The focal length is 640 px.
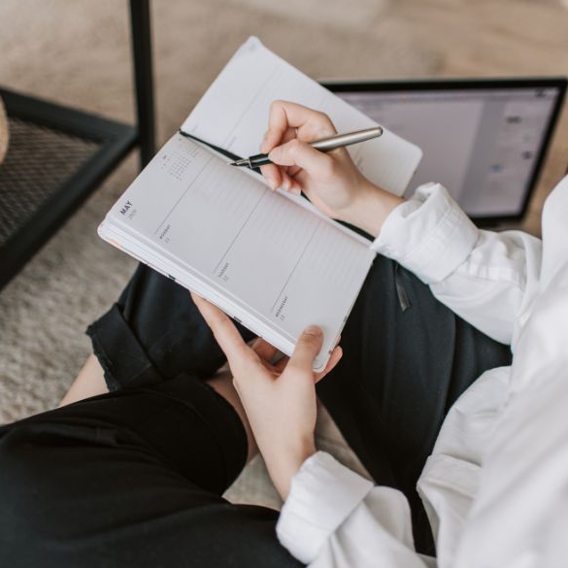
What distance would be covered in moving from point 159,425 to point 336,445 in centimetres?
37

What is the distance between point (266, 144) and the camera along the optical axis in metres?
0.57

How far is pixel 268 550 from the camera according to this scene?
1.36ft

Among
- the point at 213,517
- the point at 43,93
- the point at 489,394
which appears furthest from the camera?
the point at 43,93

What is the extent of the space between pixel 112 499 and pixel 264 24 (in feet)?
4.13

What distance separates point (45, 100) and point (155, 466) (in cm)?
85

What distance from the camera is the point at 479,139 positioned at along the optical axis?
3.24ft

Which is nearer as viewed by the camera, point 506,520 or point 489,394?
point 506,520

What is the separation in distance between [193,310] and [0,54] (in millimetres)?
937

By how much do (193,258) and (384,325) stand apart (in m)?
0.19

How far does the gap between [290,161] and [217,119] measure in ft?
0.34

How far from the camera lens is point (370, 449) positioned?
61cm

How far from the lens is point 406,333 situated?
1.89ft

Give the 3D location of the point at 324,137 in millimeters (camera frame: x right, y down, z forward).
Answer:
(36, -129, 563)

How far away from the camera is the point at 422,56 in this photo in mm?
1416

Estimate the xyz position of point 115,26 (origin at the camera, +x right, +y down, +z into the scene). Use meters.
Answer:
(-0.36, -0.54, 1.35)

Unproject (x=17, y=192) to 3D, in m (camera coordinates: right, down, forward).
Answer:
(-0.42, -0.14, 1.01)

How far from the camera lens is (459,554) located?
1.12 ft

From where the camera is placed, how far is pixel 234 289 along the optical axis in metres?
0.50

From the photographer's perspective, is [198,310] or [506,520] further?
[198,310]

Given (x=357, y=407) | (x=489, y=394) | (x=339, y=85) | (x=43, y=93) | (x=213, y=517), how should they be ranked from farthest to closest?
(x=43, y=93) > (x=339, y=85) > (x=357, y=407) > (x=489, y=394) > (x=213, y=517)

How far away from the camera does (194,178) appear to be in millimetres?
544

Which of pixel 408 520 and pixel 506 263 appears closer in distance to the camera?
pixel 408 520
